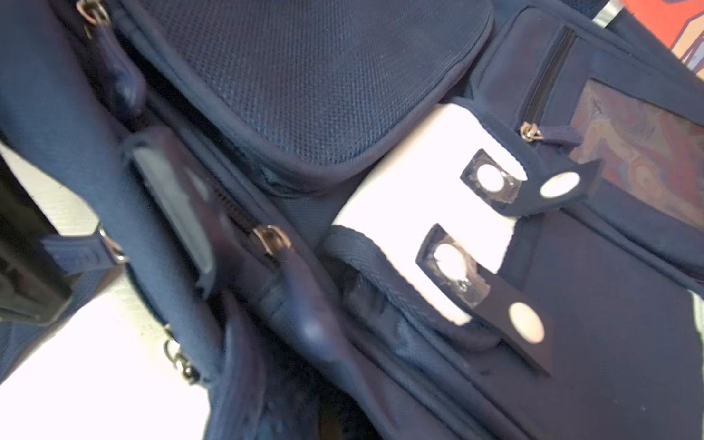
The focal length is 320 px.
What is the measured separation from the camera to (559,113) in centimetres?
21.4

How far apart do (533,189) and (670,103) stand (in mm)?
186

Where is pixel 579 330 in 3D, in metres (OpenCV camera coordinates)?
(0.099, 0.046, 0.150)

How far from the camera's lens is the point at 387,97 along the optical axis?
14.1cm

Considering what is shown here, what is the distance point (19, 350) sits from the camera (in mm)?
136

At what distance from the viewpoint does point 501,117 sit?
184 millimetres

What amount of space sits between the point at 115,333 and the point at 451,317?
162 millimetres

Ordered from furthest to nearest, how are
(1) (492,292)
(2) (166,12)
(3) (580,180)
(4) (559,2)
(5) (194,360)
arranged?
(4) (559,2)
(3) (580,180)
(1) (492,292)
(2) (166,12)
(5) (194,360)

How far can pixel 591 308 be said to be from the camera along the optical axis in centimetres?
16.0

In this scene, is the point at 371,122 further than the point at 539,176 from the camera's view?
No

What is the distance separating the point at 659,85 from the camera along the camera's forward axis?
263 mm

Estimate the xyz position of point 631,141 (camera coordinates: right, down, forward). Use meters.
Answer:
(0.183, -0.047, 0.235)

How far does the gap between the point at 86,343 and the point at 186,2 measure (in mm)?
154

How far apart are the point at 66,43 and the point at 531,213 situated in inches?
6.89

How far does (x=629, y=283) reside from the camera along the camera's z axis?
0.583 ft

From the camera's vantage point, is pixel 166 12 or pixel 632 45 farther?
pixel 632 45

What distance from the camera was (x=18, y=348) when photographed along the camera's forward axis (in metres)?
0.14

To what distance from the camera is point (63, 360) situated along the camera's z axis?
142mm

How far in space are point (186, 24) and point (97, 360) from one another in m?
0.15

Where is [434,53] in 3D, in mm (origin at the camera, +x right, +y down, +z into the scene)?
(40, -78, 170)

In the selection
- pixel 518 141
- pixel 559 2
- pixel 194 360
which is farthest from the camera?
pixel 559 2

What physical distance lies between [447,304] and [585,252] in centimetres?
10.2
